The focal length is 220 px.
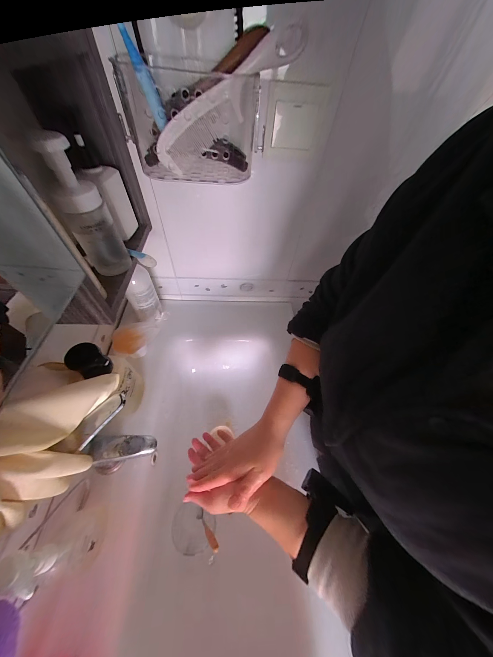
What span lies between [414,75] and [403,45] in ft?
0.145

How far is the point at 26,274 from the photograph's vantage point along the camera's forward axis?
595mm

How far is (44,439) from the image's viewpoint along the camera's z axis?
24.2 cm

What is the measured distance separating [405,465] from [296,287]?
1.763 ft

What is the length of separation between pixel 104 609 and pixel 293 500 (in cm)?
37.3

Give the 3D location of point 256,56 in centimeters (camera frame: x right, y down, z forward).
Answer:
(1.0, -26.9, 21.3)

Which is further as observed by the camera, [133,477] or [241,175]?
[133,477]

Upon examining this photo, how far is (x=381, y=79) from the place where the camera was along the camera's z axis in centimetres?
30.2

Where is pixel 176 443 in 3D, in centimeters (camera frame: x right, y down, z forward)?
(-18.9, 31.2, 58.3)

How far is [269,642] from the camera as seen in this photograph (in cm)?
34.0

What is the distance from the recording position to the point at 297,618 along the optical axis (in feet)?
1.183

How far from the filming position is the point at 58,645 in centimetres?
30.9

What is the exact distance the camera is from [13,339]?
921 mm

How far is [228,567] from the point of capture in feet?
1.403

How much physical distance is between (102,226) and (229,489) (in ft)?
1.347

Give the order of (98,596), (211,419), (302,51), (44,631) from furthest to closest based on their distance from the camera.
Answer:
(211,419) > (98,596) > (44,631) > (302,51)

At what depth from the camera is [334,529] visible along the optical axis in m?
0.266

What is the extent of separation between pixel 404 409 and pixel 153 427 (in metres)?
0.588

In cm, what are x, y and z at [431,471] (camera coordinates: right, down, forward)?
(11.5, 8.9, 13.4)

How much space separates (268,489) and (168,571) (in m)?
0.312

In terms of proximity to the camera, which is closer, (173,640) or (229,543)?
(173,640)

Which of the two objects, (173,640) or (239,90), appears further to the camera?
(173,640)

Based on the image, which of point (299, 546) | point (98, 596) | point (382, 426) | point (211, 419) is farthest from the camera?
point (211, 419)
